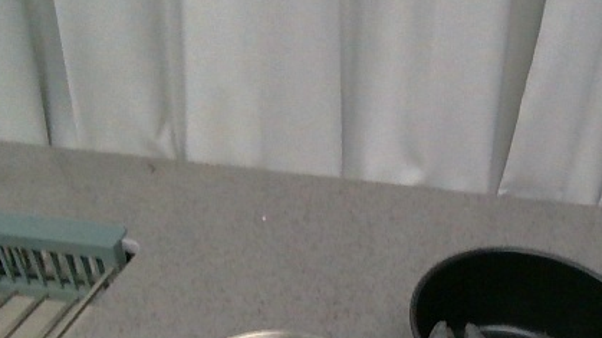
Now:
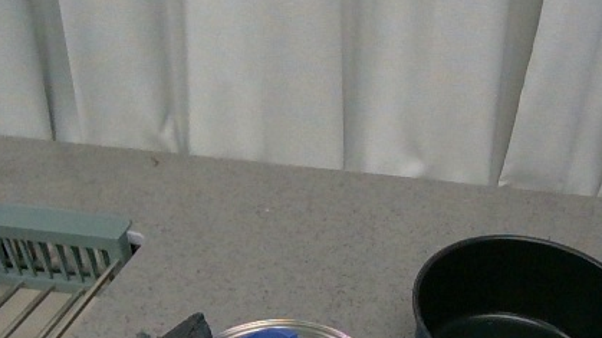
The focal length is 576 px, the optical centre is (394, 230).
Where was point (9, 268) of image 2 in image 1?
[2, 275]
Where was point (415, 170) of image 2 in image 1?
[414, 178]
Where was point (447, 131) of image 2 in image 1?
[447, 139]
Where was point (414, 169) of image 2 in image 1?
[413, 176]
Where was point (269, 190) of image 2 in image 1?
[266, 198]
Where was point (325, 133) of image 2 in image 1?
[323, 140]
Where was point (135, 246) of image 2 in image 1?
[130, 254]
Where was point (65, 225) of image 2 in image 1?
[59, 232]
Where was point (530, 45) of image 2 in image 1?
[531, 53]
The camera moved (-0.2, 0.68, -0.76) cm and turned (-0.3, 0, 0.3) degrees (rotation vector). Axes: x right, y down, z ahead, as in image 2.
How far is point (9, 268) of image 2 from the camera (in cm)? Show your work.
Match in image 1: (2, 275)
Lens distortion: small
With the camera's turn undone = (2, 275) rotated by (0.3, 0, -0.3) degrees = (2, 274)
Parallax in x = 2 - 9 = -7 px, too small to triangulate
Depth ≈ 63.9 cm
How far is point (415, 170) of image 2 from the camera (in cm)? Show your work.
Match in image 1: (414, 178)
Lens distortion: small
With the camera's turn undone = (414, 178) rotated by (0.3, 0, -0.3) degrees = (414, 175)
Parallax in y = 175 - 170 = 5 px, too small to triangulate
Depth ≈ 73.4 cm
